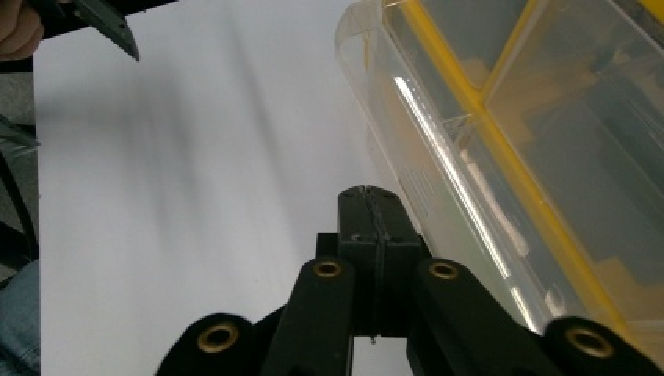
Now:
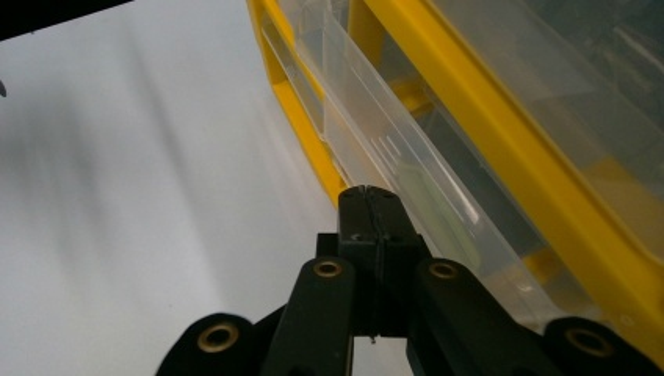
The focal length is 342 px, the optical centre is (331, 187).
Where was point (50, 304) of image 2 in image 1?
[146, 264]
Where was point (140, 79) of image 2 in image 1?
[237, 59]
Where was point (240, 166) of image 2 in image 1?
[331, 151]
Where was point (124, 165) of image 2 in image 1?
[218, 140]
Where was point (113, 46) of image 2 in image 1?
[214, 26]
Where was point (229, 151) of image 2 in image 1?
[320, 135]
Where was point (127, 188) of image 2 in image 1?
[220, 162]
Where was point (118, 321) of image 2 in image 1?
[205, 290]
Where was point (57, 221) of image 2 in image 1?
[155, 187]
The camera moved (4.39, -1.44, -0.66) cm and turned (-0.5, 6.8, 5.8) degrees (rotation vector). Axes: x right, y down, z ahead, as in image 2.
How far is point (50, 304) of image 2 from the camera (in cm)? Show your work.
Same point in image 1: (146, 264)
Lens distortion: small
Corrected for the turn = (146, 264) rotated by (0.5, -6.8, -5.8) degrees = (100, 288)
Parallax in x = 100 - 50 = 50 px
Pixels from centre = 100 - 331 = -231 px
Depth = (focal length · move right - pixels from centre · move ahead) / parallax = (342 · 4.39 - (-231) · (-0.66)) / 50 = (1501.38 - 152.46) / 50 = 1348.92 / 50 = 27.0 cm
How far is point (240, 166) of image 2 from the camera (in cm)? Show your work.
Same point in image 1: (331, 151)
Lens distortion: small
Corrected for the turn = (331, 151) rotated by (0.5, -6.8, -5.8) degrees = (286, 150)
Parallax in x = 286 - 240 = 46 px
Pixels from centre = 286 - 331 = -45 px
Depth = (focal length · move right - pixels from centre · move ahead) / parallax = (342 · 4.39 - (-45) · (-0.66)) / 46 = (1501.38 - 29.7) / 46 = 1471.68 / 46 = 32.0 cm
